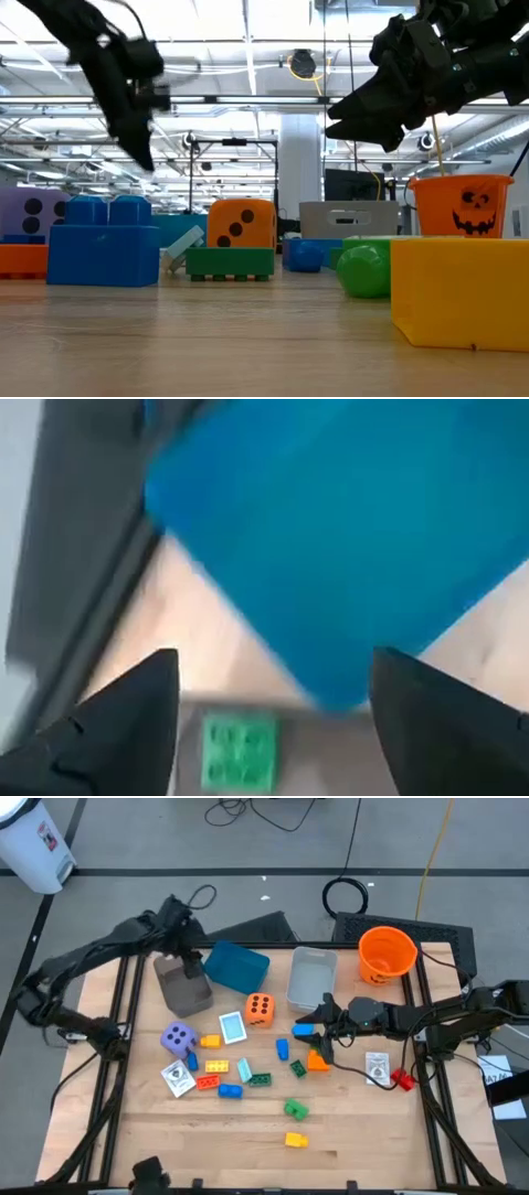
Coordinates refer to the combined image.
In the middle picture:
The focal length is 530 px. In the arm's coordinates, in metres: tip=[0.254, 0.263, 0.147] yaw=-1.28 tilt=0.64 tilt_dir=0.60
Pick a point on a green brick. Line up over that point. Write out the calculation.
Green brick: pixel (237, 751)
Where the gripper would land: (302, 684)
Error right in the image ≈ -0.033 m
Error up in the image ≈ -0.026 m
Image right, in the arm's axes = (cos(yaw), sin(yaw)) = (cos(-1.28), sin(-1.28)) = (0.287, -0.958)
Image up, in the arm's axes = (-sin(yaw), cos(yaw)) = (0.958, 0.287)
Move = error right × image right + error up × image up = -0.033 × (0.287, -0.958) + (-0.026) × (0.958, 0.287) = (-0.034, 0.024) m
New position = tip + move = (0.254, 0.263) + (-0.034, 0.024) = (0.220, 0.287) m
Length of the move = √((-0.034)² + 0.024²) = 0.042 m
Already lined up (within 0.02 m)? 0.042 ≥ 0.02, so no
